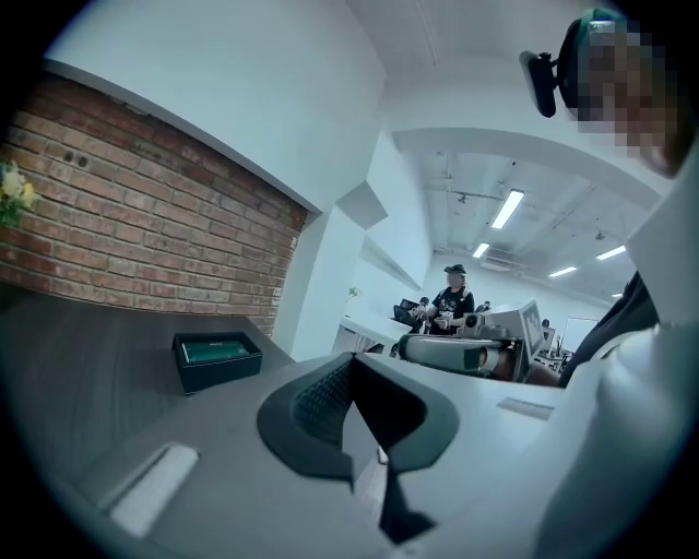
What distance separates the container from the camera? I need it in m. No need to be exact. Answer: Roughly 0.27 m.
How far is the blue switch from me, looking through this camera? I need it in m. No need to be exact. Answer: Not in frame.
